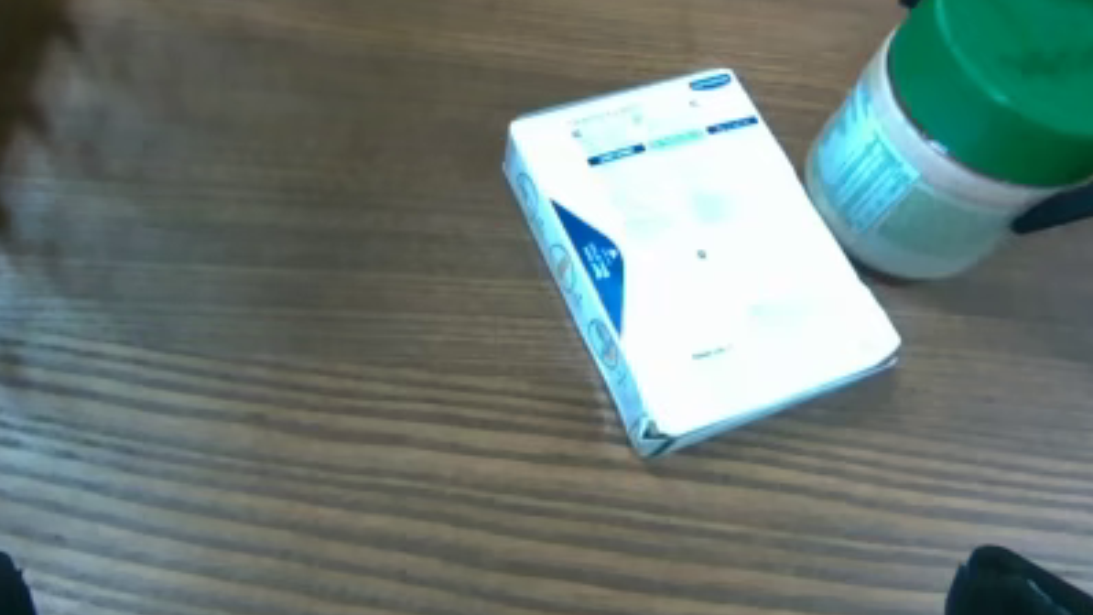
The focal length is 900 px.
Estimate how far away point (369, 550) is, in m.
0.23
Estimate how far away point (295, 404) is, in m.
0.25
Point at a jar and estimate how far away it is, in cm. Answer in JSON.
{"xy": [1017, 86], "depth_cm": 21.9}
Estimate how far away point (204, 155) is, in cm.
28.6
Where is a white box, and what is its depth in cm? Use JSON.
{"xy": [729, 319], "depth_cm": 24.9}
